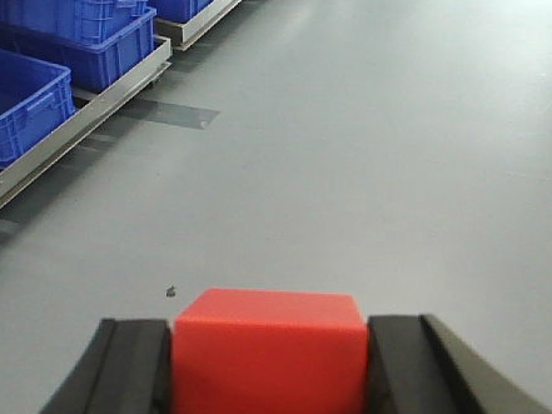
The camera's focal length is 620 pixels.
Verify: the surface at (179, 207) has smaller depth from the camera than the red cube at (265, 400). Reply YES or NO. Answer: NO
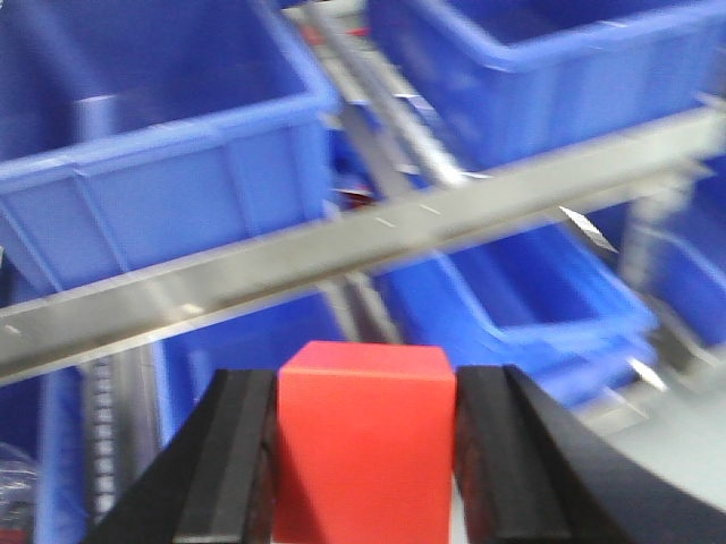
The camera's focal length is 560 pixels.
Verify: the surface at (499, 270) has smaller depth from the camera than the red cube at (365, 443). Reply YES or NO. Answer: NO
